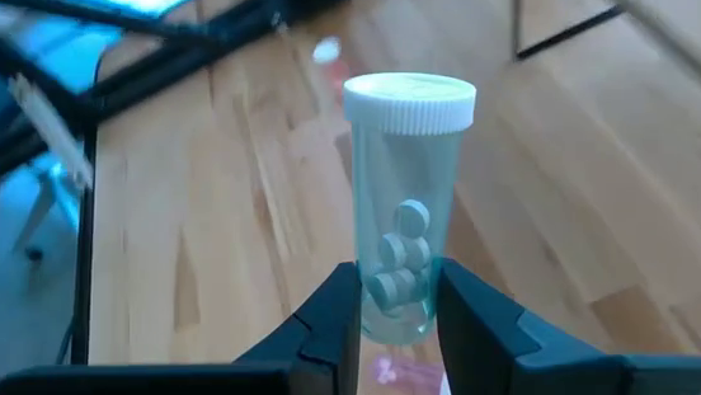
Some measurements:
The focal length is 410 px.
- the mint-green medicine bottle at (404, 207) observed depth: 9.3 centimetres
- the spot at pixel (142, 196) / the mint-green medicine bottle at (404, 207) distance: 47.8 centimetres
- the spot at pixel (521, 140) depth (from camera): 36.6 centimetres
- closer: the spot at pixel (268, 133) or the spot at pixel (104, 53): the spot at pixel (268, 133)
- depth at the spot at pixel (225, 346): 36.8 centimetres
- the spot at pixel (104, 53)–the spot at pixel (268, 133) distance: 39.0 centimetres
